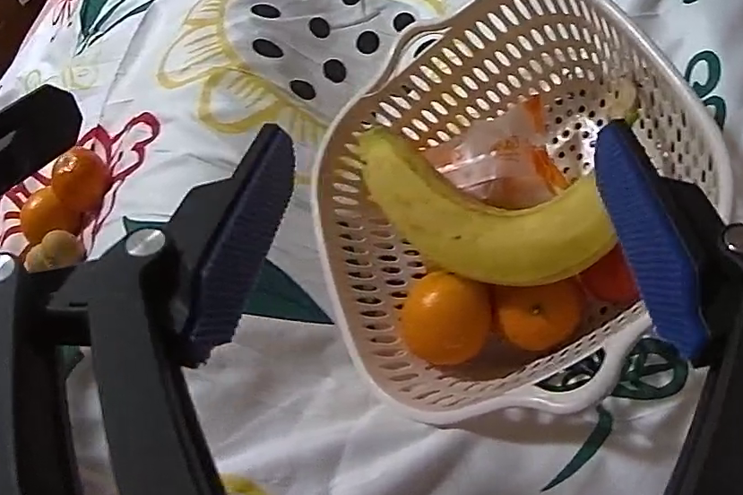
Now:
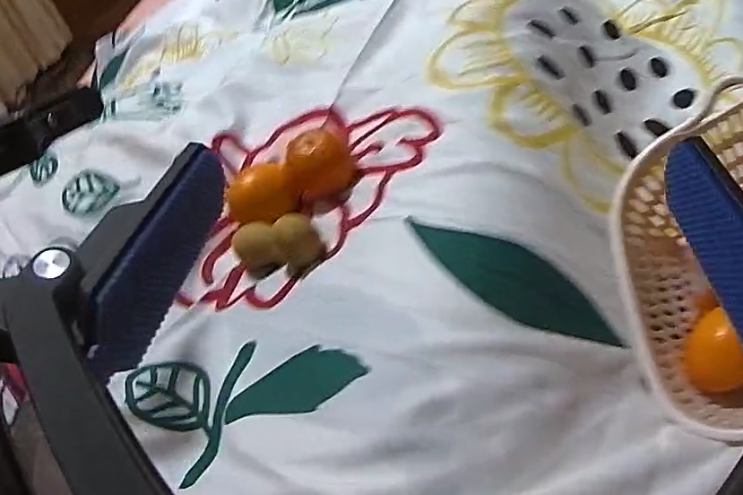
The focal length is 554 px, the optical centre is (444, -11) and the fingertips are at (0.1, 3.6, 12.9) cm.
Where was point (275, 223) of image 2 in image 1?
[44, 238]
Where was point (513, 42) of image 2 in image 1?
[232, 30]
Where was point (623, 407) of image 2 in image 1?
[326, 386]
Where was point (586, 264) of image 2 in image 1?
[283, 242]
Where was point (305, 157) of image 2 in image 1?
[63, 175]
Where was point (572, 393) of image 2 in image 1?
[257, 372]
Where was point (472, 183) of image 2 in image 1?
[172, 176]
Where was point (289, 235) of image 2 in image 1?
[52, 247]
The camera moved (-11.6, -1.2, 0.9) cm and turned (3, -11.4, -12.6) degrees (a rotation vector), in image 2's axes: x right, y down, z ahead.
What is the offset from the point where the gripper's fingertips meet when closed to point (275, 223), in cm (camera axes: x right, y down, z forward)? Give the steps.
Match in image 1: (44, 238)
Lens distortion: too large to triangulate
Estimated depth ≈ 25.2 cm
Right of the camera ≈ -8.5 cm
Down from the camera ≈ 11.8 cm
Offset = (right, down, depth) - fingertips = (-8.5, 11.8, 25.2) - (0.1, 3.6, 12.9) = (-8.6, 8.2, 12.3) cm
Between the fingers? no
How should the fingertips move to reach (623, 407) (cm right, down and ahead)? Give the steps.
Match in image 1: (326, 386)
Lens distortion: too large to triangulate
Estimated depth ≈ 16.3 cm
Right of the camera ≈ 7.1 cm
Down from the camera ≈ 16.5 cm
Offset = (right, down, depth) - fingertips = (7.1, 16.5, 16.3) - (0.1, 3.6, 12.9) = (7.0, 12.9, 3.4) cm
Between the fingers? no
